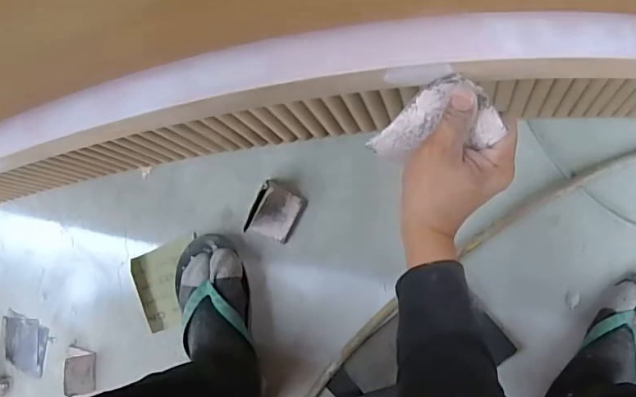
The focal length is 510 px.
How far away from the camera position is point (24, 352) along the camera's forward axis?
29.87 inches

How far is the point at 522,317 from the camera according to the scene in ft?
1.92

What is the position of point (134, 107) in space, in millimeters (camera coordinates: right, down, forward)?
(-148, -77, 390)

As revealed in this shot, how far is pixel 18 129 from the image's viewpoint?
1.352ft

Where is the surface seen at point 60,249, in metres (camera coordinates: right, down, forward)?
(-0.416, 0.067, 0.743)

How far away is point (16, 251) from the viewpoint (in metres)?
0.76

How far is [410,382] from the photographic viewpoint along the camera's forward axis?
0.37 m

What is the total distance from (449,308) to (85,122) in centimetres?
34.0

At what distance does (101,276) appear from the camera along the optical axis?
0.72m

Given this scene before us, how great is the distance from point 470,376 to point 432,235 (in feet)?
0.38

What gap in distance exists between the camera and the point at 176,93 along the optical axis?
0.38 m

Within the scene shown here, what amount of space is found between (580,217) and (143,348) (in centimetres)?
63.4

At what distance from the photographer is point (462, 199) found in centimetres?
38.6

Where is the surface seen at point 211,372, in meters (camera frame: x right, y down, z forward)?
(-0.133, 0.209, 0.586)

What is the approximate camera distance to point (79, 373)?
0.70m
